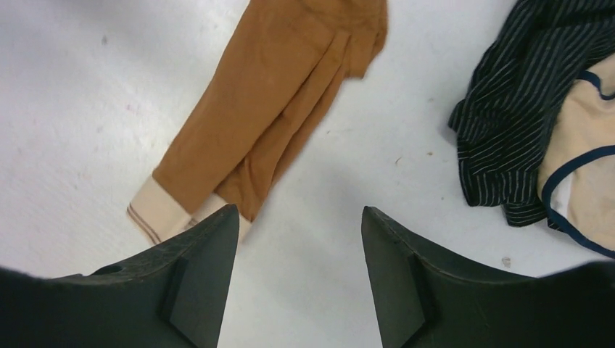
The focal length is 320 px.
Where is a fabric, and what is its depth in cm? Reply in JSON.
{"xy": [306, 43], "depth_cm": 24.5}
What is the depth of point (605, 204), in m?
0.264
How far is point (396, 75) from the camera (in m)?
0.263
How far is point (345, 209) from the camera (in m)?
0.279
